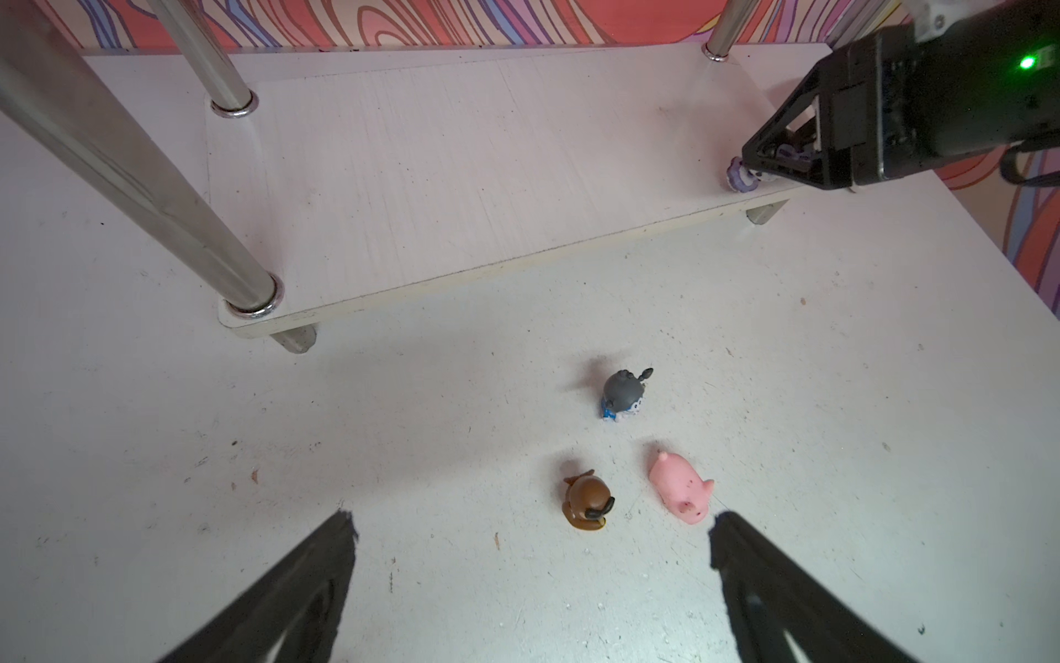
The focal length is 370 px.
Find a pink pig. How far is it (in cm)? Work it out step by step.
Location: (686, 493)
Endpoints: (666, 506), (694, 469)
Apparent size = √((694 − 666)² + (506 − 469)²) = 46 px
True size ≈ 3.1 cm
Depth = focal length × true size / apparent size = 370 × 3.1 / 46 = 24.9 cm
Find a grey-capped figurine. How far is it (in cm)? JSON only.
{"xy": [624, 388], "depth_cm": 26.3}
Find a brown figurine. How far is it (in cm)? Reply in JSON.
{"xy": [591, 500], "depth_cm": 23.0}
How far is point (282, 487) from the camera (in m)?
0.24
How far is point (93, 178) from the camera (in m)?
0.12
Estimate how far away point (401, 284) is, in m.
0.24
